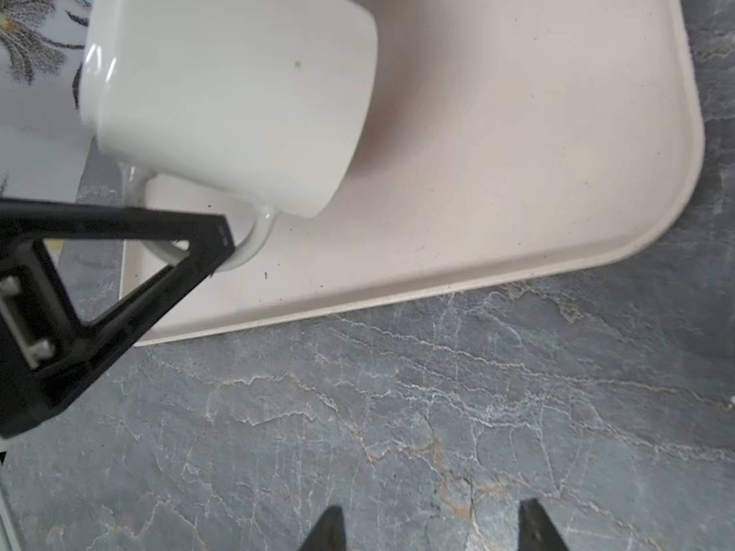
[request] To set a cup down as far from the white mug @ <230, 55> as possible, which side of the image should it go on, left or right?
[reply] right
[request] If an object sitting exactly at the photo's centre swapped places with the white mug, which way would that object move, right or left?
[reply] left
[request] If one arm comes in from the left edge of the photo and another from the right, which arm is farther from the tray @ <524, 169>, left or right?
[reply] left
